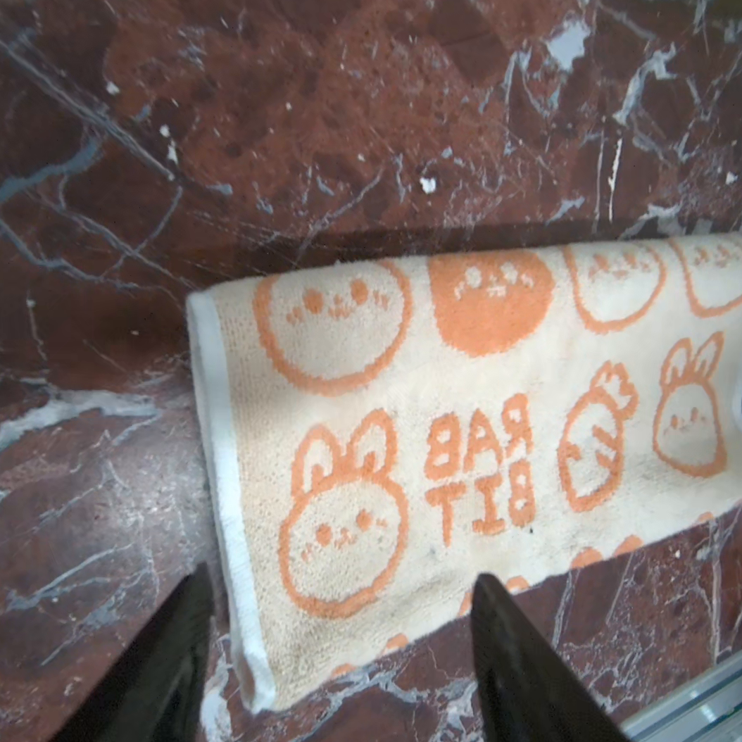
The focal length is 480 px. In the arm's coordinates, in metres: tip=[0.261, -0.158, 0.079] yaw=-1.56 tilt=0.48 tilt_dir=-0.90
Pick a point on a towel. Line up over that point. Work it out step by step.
Towel: at (484, 411)
Going straight down, the gripper lands at: (266, 484)
Error right in the image: about 0.084 m
Error up in the image: about 0.009 m
Image right, in the arm's axes = (cos(yaw), sin(yaw)) = (cos(-1.56), sin(-1.56)) = (0.011, -1.000)
Image up, in the arm's axes = (-sin(yaw), cos(yaw)) = (1.000, 0.011)
Move = error right * image right + error up * image up = 0.084 * (0.011, -1.000) + 0.009 * (1.000, 0.011) = (0.010, -0.084) m
Goal = tip + move = (0.261, -0.158) + (0.010, -0.084) = (0.271, -0.242) m
Distance to move = sqrt(0.010^2 + (-0.084)^2) = 0.085 m
Lined up already (within 0.02 m)? 0.085 >= 0.02, so no
